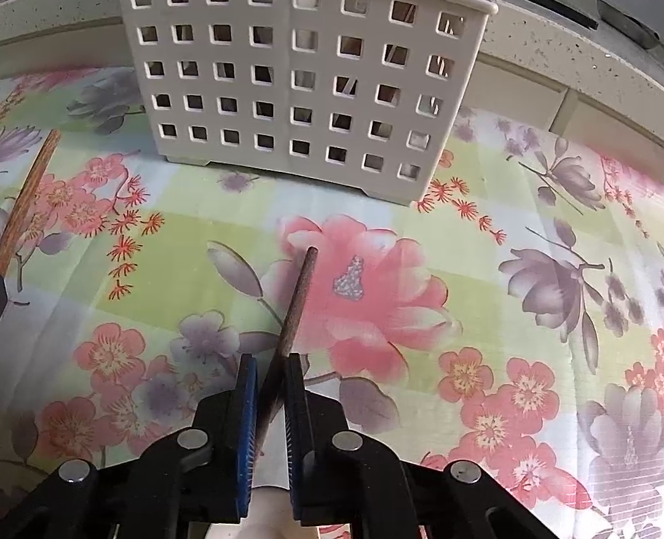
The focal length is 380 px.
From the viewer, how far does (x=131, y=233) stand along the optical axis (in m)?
0.157

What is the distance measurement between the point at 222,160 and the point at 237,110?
1.31 inches

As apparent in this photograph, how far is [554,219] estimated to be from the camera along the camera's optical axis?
202 mm

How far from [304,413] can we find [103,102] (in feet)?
0.858

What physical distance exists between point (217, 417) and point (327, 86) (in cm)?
12.4

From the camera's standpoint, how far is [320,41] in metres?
0.122

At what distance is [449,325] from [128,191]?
167 mm

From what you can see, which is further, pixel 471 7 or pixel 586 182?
pixel 586 182

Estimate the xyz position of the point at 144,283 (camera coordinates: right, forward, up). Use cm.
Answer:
(-7.7, 14.3, -0.6)

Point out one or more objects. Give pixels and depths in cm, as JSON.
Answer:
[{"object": "caddy", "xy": [299, 42], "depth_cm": 12.6}]

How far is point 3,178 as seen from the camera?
0.558 feet

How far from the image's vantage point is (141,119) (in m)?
0.210

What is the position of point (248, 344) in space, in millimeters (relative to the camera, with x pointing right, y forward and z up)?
(-30, 135, -28)

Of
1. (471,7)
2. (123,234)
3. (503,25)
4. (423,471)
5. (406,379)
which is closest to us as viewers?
(423,471)

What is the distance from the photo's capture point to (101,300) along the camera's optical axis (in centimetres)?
13.6

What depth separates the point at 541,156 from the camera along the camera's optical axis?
0.781ft

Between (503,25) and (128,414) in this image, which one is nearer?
(128,414)

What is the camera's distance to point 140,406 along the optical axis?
4.50 inches
